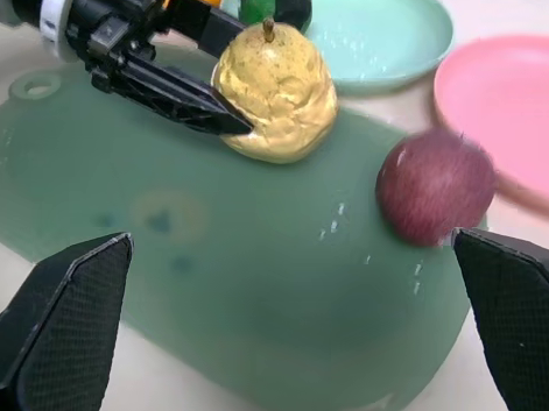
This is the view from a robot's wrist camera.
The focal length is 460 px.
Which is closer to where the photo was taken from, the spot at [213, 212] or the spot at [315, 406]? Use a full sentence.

Depth-wise, of the spot at [213, 212] and the spot at [315, 406], the nearer is the spot at [315, 406].

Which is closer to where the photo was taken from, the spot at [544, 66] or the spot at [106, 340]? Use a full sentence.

Depth-wise, of the spot at [544, 66] and the spot at [106, 340], the nearer is the spot at [106, 340].

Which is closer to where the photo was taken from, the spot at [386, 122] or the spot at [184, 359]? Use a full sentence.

Depth-wise, of the spot at [386, 122] and the spot at [184, 359], the nearer is the spot at [184, 359].

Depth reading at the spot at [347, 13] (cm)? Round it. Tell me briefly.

The spot at [347, 13] sits 42 cm from the camera.

